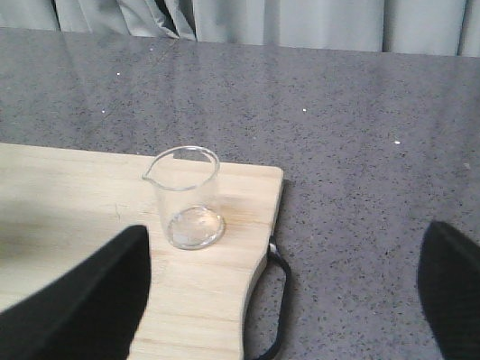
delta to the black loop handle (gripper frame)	0 inches left, 5 inches down, 7 inches forward.
